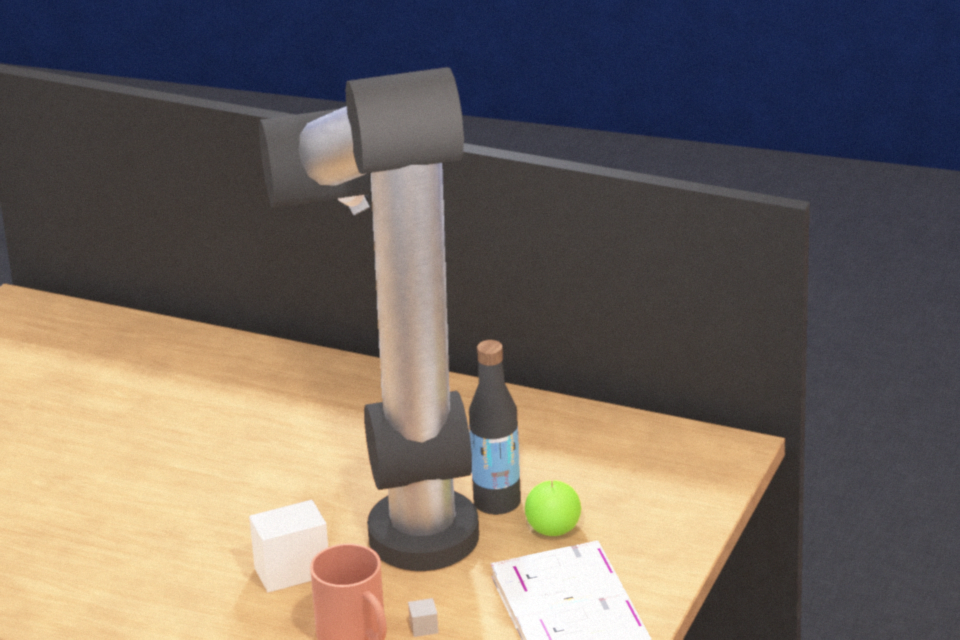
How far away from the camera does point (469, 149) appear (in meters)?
3.899

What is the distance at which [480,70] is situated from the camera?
20.424ft

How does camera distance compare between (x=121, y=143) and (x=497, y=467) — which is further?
(x=121, y=143)

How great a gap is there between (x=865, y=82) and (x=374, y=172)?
108.58 inches

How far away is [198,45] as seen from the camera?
251.87 inches

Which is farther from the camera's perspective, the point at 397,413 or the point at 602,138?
the point at 602,138

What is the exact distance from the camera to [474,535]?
12.162 ft

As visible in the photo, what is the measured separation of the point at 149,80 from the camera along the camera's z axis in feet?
21.265

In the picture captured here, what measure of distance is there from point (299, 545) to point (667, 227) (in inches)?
24.60

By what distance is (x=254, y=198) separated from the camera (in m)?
4.071

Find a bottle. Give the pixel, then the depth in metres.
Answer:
(494, 437), 3.714 metres

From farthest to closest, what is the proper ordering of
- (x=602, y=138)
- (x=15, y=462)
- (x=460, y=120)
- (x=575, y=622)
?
(x=602, y=138)
(x=15, y=462)
(x=575, y=622)
(x=460, y=120)

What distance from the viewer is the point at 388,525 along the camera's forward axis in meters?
3.711

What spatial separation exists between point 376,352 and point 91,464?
1.466 ft

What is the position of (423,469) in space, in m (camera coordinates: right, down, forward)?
(-0.067, 0.178, 3.622)

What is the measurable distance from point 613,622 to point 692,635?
0.640 metres

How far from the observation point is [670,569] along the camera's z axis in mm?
3671

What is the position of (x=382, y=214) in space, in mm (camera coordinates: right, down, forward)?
(-109, -118, 3406)
